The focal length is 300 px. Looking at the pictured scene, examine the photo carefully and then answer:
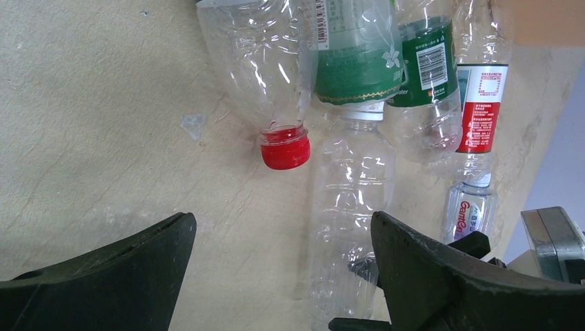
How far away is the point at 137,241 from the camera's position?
0.100 meters

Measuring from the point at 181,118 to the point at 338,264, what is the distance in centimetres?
21.0

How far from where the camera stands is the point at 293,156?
0.188 meters

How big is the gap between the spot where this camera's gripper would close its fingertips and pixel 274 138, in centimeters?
5.6

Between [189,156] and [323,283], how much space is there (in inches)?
7.75

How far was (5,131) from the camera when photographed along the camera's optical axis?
13.9cm

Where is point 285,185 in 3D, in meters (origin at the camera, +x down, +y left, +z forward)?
(0.014, 0.009, 0.247)

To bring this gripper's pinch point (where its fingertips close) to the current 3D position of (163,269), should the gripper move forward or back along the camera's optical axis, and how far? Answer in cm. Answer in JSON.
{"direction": "back", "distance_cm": 3.6}

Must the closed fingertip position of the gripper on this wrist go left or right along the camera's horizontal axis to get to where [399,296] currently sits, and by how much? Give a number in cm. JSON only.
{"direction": "right", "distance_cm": 4.5}

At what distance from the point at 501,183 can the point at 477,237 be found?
15.40 inches

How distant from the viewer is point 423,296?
3.52 inches

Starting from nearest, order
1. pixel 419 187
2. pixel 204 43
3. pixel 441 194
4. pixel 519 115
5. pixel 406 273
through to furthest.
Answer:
pixel 406 273, pixel 204 43, pixel 419 187, pixel 441 194, pixel 519 115

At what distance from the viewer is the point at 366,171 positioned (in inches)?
10.14

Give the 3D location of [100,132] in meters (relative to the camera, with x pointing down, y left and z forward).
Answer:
(-0.020, 0.108, 0.161)

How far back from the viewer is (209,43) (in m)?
0.164

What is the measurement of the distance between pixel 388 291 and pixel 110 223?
0.159 m

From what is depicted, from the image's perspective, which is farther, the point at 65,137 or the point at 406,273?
the point at 65,137

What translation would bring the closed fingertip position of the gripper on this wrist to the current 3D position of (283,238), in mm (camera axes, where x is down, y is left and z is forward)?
(38, 4, 113)

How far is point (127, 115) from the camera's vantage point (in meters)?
0.167

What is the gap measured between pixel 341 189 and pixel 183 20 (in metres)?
0.177

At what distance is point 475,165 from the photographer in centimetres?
32.6

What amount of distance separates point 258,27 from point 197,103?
0.215 ft

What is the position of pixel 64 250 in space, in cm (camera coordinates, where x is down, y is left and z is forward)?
(4.6, 13.0, 16.5)

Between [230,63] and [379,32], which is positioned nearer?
[230,63]

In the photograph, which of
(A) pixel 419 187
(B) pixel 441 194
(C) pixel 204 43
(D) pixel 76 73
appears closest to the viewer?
(D) pixel 76 73

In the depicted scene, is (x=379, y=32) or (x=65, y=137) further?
(x=379, y=32)

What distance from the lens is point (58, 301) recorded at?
0.207ft
